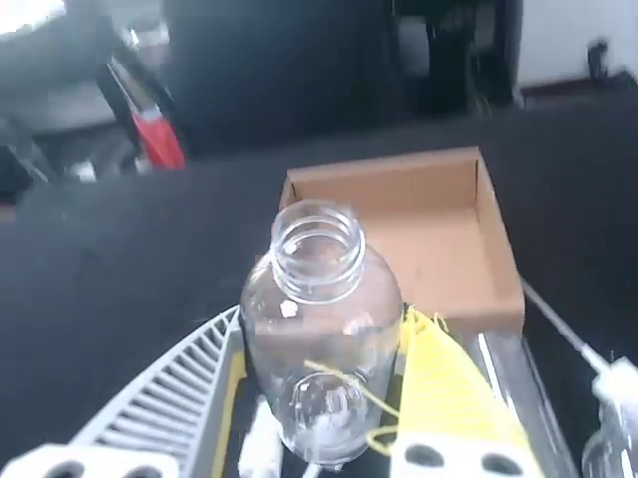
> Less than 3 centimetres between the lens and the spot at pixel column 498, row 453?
no
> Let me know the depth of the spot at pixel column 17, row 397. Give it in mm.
Approximately 360 millimetres.
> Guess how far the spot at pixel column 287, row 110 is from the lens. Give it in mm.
Looks like 699 millimetres.
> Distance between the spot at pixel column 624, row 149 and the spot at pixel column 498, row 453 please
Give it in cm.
I get 41.4 centimetres.
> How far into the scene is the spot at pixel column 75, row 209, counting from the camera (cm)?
Around 55.3 centimetres.
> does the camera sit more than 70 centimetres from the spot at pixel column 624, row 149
no
